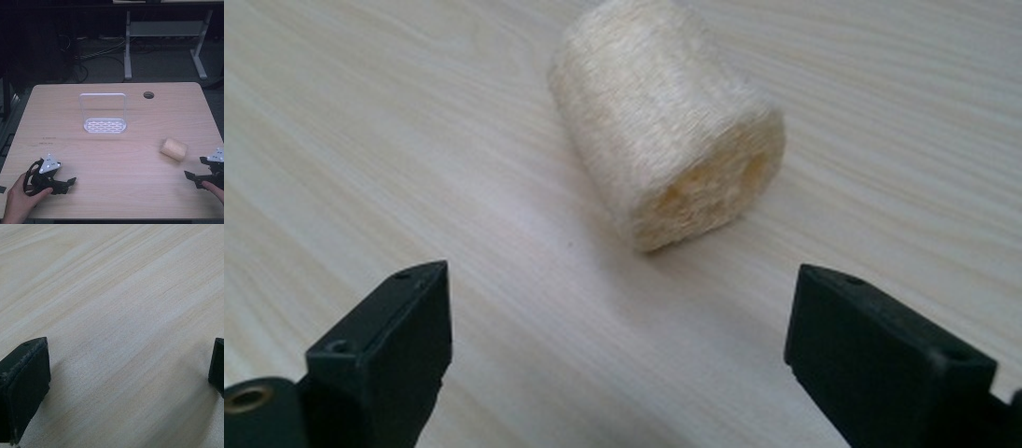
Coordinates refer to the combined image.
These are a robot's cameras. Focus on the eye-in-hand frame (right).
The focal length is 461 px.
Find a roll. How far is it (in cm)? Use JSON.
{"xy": [666, 122], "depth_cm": 12.9}
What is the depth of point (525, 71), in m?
0.231
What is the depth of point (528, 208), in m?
0.186
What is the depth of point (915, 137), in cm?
20.0
